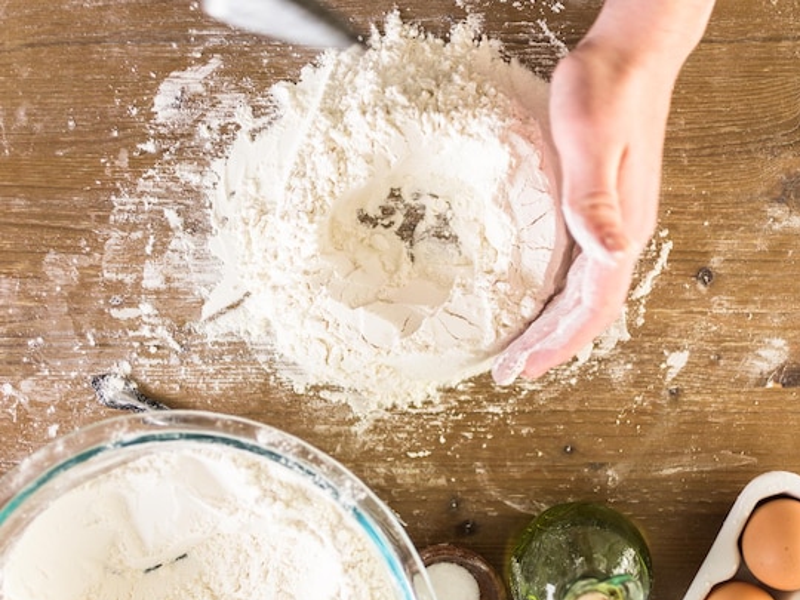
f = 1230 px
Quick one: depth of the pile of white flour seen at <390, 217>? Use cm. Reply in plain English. The camera is separated from the pile of white flour seen at <390, 217> by 63.6 cm.
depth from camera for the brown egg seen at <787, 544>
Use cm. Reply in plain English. The brown egg seen at <787, 544> sits 58.7 cm from the camera.
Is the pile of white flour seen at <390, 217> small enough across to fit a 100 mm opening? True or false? False.
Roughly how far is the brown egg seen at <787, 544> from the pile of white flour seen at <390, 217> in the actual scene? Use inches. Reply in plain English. The distance separating the brown egg seen at <787, 544> and the pile of white flour seen at <390, 217> is roughly 10.1 in.
